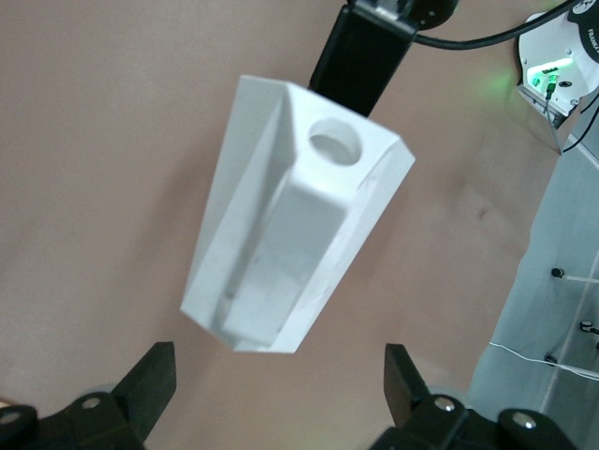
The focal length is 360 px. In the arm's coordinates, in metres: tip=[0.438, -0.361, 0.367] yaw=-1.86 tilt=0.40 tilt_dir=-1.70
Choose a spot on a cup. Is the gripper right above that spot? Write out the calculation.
Cup: at (291, 216)
Spot straight below the gripper: (258, 342)
Offset right in the image ≈ 0.008 m
Offset up in the image ≈ 0.068 m
Image right, in the arm's axes = (cos(yaw), sin(yaw)) = (cos(-1.86), sin(-1.86)) = (-0.285, -0.958)
Image up, in the arm's axes = (-sin(yaw), cos(yaw)) = (0.958, -0.285)
Move = offset right × image right + offset up × image up = 0.008 × (-0.285, -0.958) + 0.068 × (0.958, -0.285) = (0.063, -0.027) m
Target = tip + move = (0.438, -0.361) + (0.063, -0.027) = (0.501, -0.388) m
Distance to move = √(0.063² + (-0.027)²) = 0.069 m
Lined up (within 0.02 m)? 0.069 ≥ 0.02, so no
